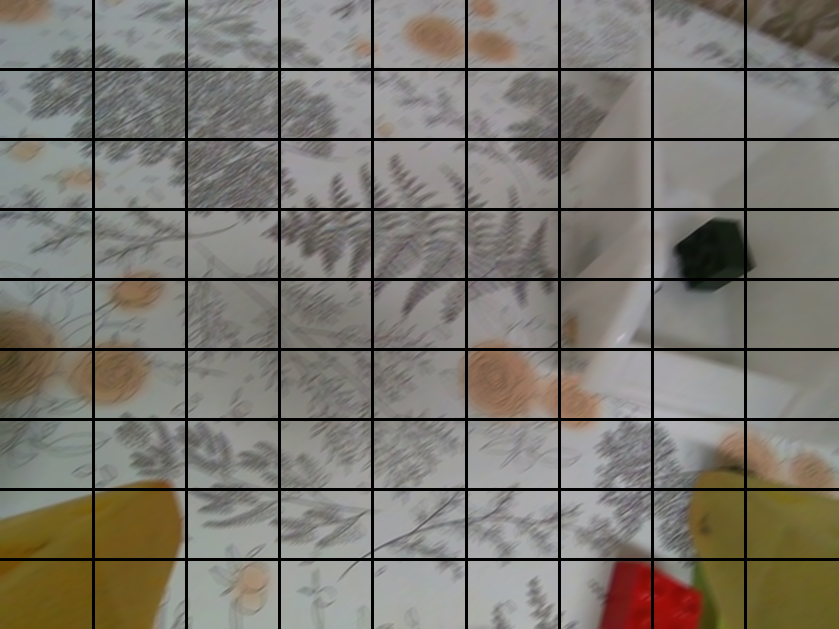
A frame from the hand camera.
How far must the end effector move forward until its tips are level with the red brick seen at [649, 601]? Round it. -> ~3 in
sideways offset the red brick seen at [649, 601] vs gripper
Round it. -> right by 4 in
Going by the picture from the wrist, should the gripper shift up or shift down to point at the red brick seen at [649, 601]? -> down
